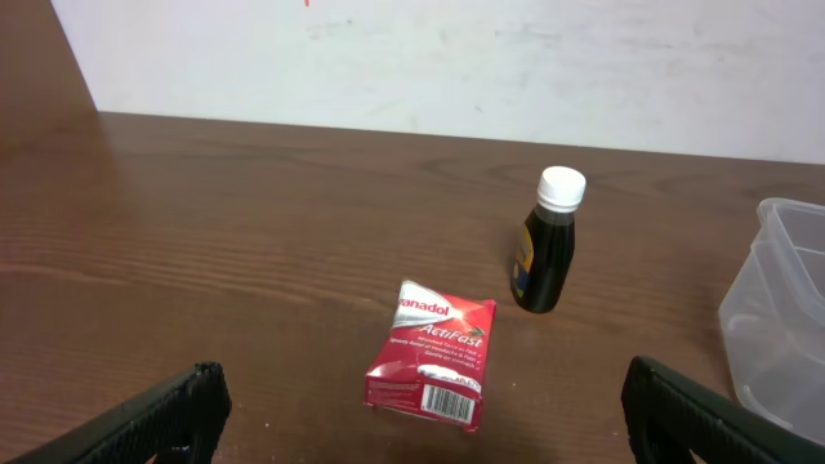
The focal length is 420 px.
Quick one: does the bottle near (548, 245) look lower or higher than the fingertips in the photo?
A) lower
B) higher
B
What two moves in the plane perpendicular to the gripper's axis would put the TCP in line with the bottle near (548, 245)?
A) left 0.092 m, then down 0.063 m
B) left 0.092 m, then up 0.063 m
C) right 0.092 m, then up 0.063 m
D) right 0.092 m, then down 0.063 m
D
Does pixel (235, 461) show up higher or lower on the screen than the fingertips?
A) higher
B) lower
B
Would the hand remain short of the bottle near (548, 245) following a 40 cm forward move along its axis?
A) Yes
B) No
B
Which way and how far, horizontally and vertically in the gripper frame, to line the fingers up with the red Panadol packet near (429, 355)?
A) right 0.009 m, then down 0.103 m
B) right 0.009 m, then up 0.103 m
A
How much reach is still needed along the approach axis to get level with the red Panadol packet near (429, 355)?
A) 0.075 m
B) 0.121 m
B
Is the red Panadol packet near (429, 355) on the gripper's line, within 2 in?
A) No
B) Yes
A
